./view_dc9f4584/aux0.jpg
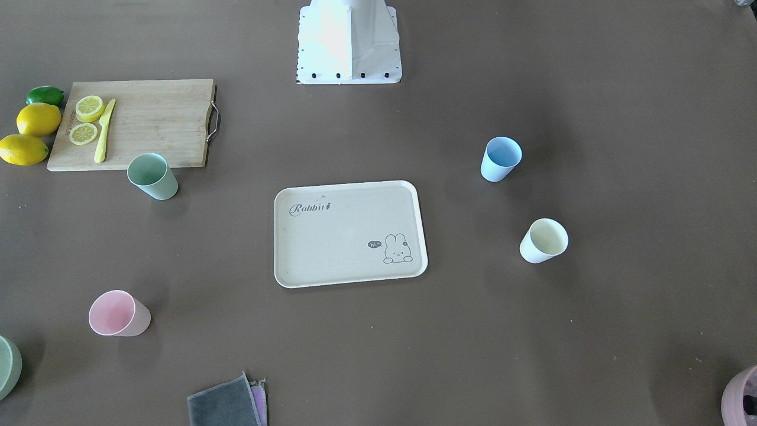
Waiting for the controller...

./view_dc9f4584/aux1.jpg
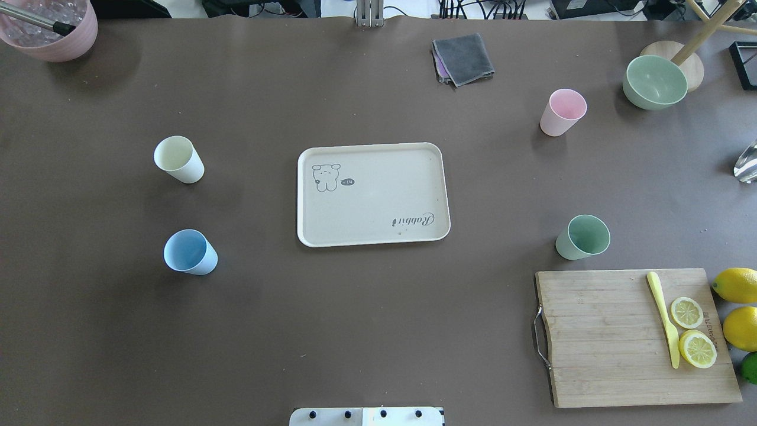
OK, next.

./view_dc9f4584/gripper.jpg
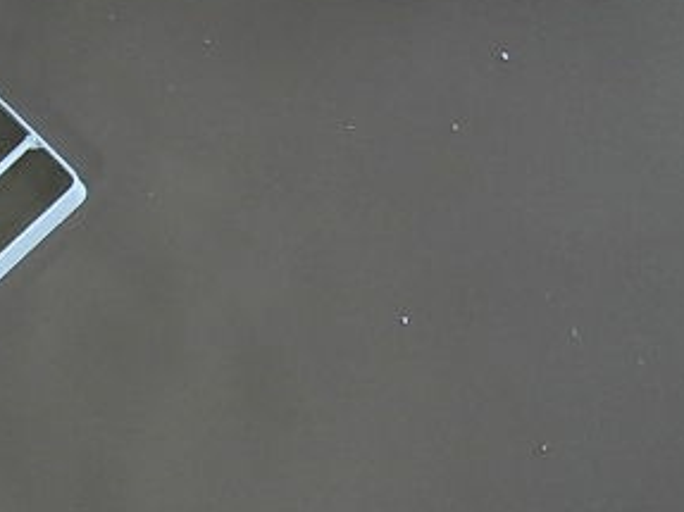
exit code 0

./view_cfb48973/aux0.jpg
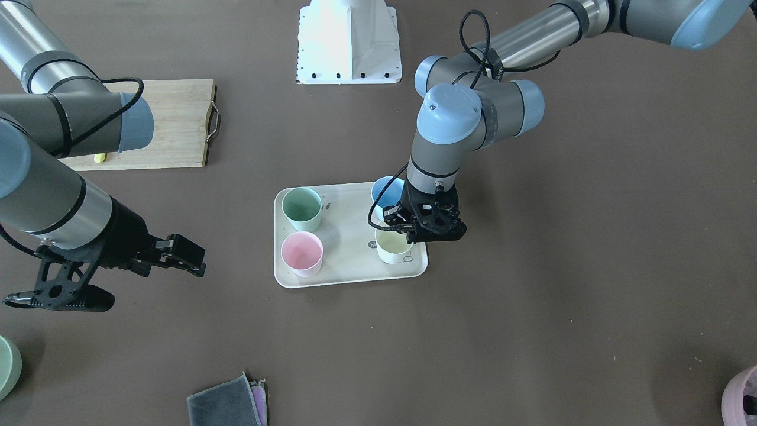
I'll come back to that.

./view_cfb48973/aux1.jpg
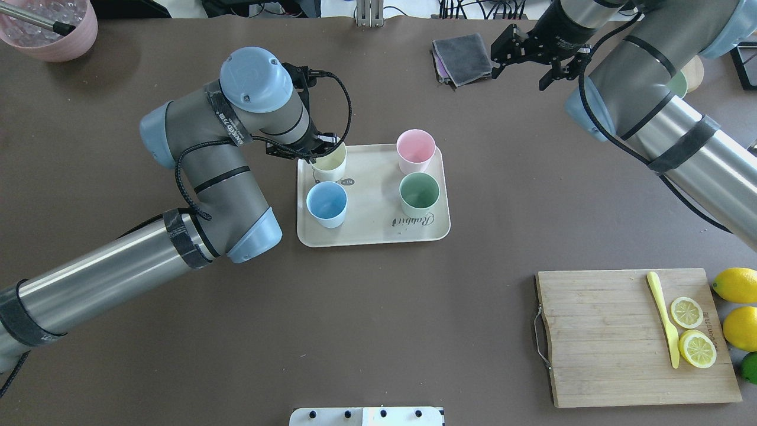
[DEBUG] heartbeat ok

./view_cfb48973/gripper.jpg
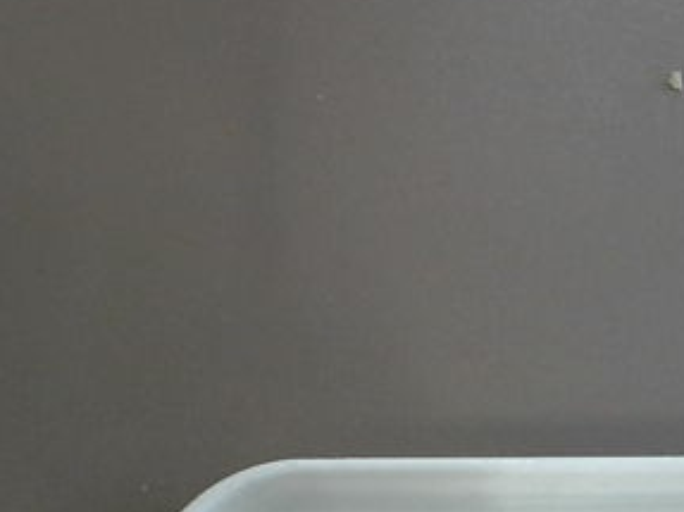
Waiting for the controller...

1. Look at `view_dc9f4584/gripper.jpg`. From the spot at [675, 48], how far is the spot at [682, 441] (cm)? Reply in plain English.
I get 15.0 cm.
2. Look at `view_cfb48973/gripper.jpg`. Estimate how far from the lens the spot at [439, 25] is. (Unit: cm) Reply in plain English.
Roughly 26.2 cm from the viewpoint.
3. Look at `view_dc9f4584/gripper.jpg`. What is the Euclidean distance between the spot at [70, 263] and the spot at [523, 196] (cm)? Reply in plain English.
Best guess: 17.0 cm.
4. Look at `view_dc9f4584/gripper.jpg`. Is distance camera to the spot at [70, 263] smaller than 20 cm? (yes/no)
No
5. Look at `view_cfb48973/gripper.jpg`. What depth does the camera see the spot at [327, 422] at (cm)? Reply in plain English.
Around 24.0 cm.
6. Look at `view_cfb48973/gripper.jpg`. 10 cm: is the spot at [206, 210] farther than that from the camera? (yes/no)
Yes
